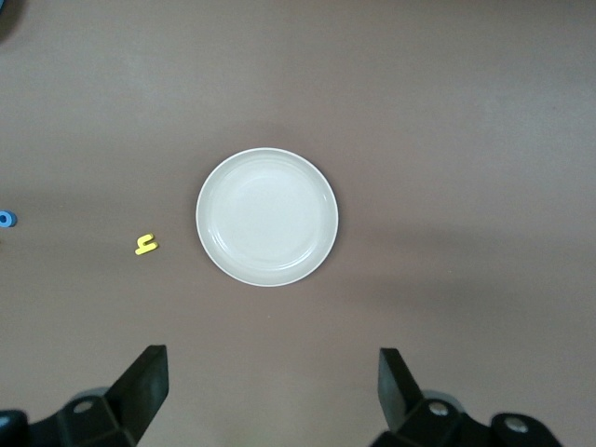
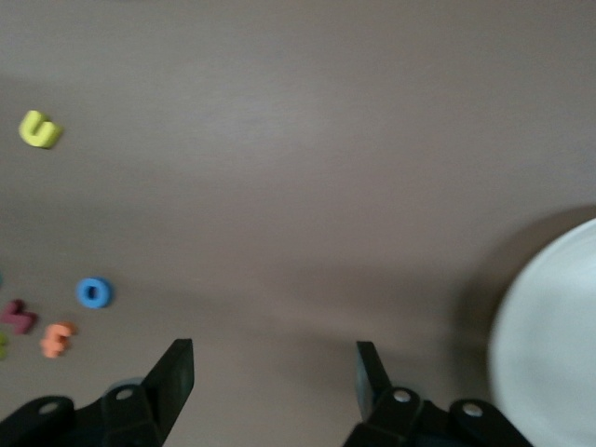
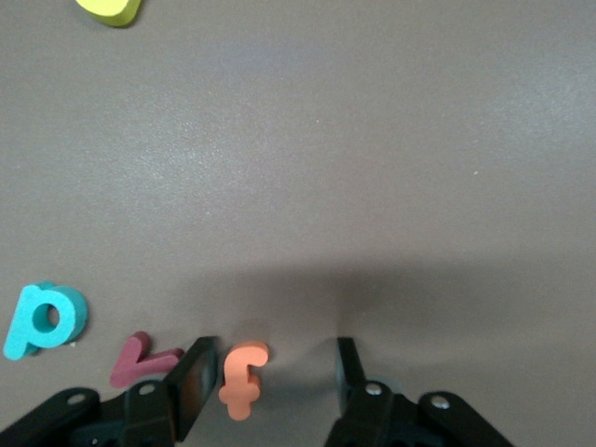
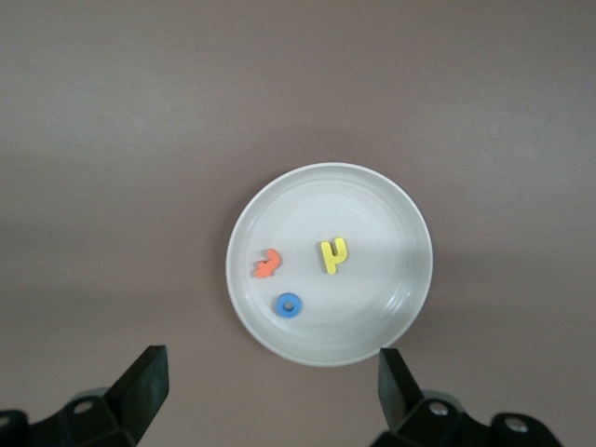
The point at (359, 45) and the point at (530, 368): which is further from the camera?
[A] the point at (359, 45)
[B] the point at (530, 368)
B
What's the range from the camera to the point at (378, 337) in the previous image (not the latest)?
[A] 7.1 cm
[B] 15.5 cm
B
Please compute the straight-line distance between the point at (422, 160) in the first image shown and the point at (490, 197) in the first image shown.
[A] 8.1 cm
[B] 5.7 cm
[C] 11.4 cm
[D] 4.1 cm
C
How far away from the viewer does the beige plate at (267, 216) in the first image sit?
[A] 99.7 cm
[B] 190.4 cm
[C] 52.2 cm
C
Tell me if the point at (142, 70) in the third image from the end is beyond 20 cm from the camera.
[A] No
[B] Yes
B
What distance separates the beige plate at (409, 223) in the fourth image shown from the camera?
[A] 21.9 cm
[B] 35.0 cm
B
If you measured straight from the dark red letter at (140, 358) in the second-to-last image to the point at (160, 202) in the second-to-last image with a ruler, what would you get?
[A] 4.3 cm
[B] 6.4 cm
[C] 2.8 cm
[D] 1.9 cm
B
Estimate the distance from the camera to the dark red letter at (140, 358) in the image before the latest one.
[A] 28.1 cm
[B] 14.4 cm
B
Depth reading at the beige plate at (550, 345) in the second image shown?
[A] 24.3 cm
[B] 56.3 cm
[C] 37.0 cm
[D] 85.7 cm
A
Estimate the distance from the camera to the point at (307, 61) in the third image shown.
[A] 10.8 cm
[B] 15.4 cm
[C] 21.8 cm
B
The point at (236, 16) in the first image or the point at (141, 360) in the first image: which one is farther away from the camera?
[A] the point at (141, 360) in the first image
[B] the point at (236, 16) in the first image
B
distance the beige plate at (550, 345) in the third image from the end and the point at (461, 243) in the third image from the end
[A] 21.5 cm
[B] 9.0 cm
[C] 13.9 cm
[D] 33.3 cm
B
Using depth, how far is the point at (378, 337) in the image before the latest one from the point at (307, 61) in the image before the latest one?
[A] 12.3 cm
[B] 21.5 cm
A
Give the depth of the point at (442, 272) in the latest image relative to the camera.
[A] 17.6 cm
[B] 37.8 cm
B
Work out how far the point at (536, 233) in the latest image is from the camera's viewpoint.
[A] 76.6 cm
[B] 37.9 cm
B
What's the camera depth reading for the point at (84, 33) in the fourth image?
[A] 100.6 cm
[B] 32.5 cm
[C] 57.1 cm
B
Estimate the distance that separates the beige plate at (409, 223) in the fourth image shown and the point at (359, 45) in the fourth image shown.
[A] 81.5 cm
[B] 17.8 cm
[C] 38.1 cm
B
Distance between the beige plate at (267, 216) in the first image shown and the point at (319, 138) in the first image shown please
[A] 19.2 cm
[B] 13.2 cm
B
